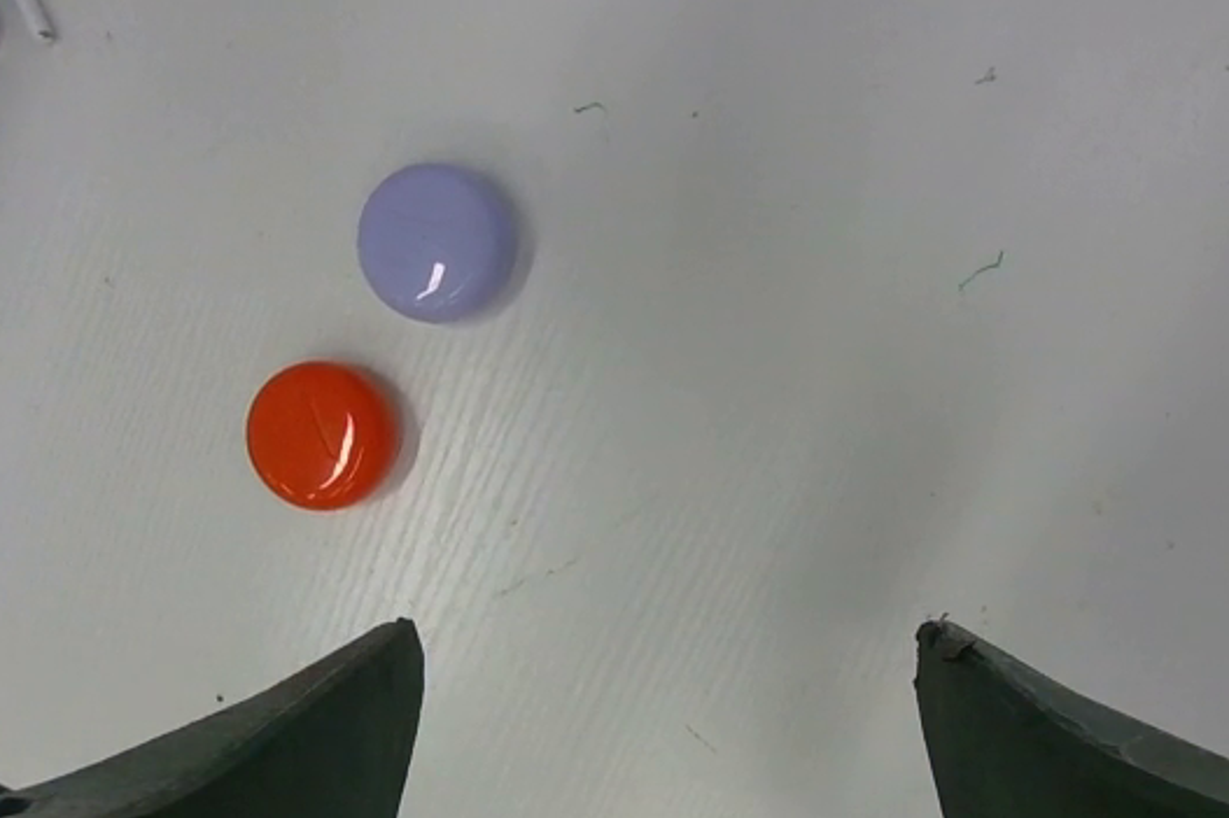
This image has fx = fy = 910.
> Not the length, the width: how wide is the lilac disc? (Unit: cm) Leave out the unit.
5.0
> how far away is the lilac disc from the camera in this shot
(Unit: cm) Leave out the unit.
28.6
